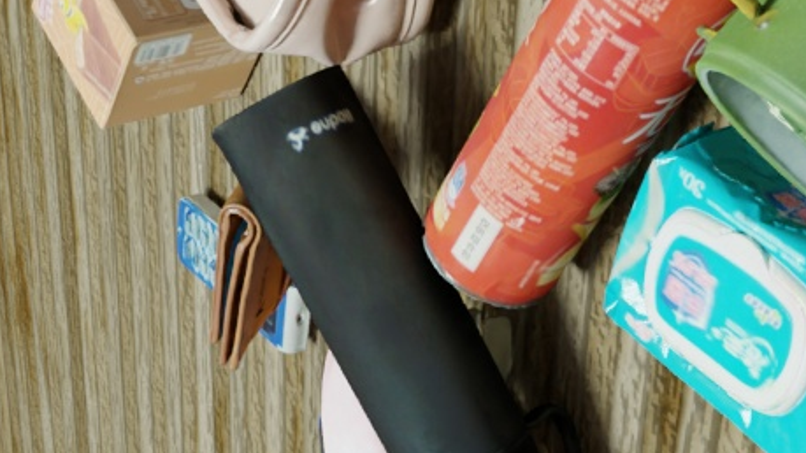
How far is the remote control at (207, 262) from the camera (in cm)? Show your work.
Edges: (207, 191), (279, 351)
Physical size parallel to the image plane ≈ 10.5 cm
Size in the image = √((279 − 207)² + (351 − 191)²) = 175 px
Focal length ≈ 1610 px
Distance from the camera = focal length × physical size / size in the image = 1610 × 10.5 / 175 = 96.6 cm
